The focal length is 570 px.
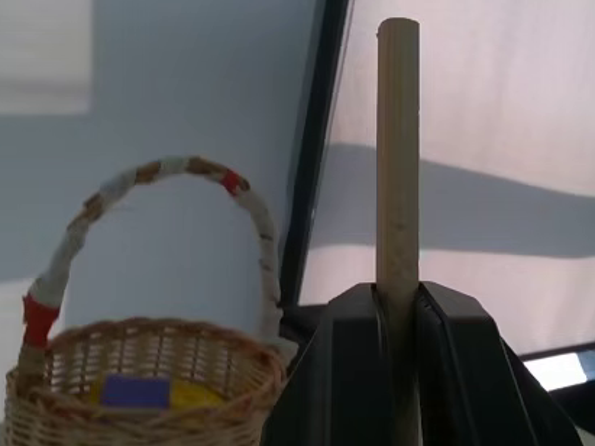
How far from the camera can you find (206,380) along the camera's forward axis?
1.654ft

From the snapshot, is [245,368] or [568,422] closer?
[568,422]

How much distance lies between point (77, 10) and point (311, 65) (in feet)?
1.110

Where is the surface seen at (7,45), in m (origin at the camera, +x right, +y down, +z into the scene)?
(-0.317, -0.194, 0.662)

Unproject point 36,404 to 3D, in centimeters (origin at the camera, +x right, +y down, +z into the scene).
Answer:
(-16.2, 11.4, 36.1)

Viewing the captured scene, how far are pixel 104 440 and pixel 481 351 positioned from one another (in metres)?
0.327

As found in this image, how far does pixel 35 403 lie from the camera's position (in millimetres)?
364

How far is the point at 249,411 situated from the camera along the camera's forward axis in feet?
1.218

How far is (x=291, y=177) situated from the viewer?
91.2cm

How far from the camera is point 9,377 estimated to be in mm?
387

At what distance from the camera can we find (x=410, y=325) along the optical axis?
93 millimetres

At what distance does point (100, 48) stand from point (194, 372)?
427 mm

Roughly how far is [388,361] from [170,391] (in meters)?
0.393

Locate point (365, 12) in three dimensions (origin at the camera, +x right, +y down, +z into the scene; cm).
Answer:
(10.9, -33.3, 92.1)

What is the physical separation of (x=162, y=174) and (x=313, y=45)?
56.5 cm

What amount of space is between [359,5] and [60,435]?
30.40 inches

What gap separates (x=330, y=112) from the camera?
3.015ft

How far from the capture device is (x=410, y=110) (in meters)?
0.102

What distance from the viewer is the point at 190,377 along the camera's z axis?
19.99 inches
